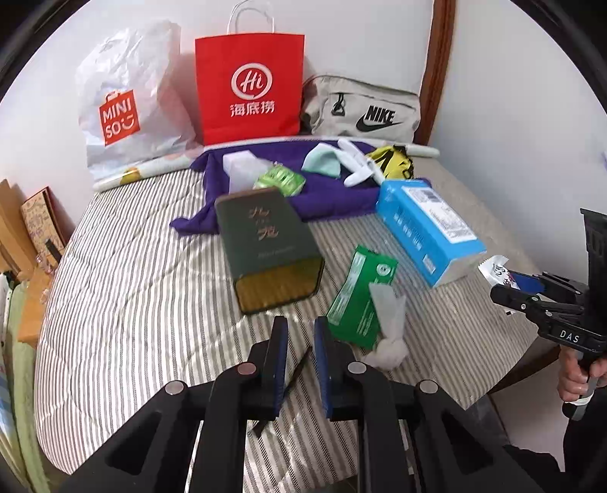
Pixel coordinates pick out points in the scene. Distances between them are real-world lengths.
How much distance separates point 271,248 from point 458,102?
803 mm

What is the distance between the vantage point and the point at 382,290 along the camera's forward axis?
236 mm

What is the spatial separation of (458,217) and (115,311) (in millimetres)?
452

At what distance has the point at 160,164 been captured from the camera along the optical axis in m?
0.381

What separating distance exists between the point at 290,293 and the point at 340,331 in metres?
0.061

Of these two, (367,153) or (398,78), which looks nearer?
(367,153)

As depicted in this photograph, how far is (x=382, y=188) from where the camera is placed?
12.60 inches

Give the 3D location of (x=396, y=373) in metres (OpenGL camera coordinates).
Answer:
(0.089, -0.118, -0.186)

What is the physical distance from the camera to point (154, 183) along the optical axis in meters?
0.379

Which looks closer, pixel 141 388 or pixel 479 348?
pixel 141 388

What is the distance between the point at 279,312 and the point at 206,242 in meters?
0.137

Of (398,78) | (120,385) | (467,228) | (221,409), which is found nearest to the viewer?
(221,409)

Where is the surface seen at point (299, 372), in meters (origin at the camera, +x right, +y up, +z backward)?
(-0.003, -0.109, -0.184)

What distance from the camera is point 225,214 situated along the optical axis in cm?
22.7

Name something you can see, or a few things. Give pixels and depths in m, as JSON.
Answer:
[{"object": "white MINISO bag", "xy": [128, 109], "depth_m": 0.286}, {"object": "blue tissue pack", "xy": [426, 228], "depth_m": 0.250}, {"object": "green wipes pack", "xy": [361, 300], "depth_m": 0.236}, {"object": "beige Nike bag", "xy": [365, 113], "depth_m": 0.497}, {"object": "white tissue", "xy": [388, 331], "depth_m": 0.206}, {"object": "striped bed", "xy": [124, 304], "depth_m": 0.206}]

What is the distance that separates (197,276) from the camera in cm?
24.5

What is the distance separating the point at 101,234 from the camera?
0.278 metres

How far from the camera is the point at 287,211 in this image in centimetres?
23.5
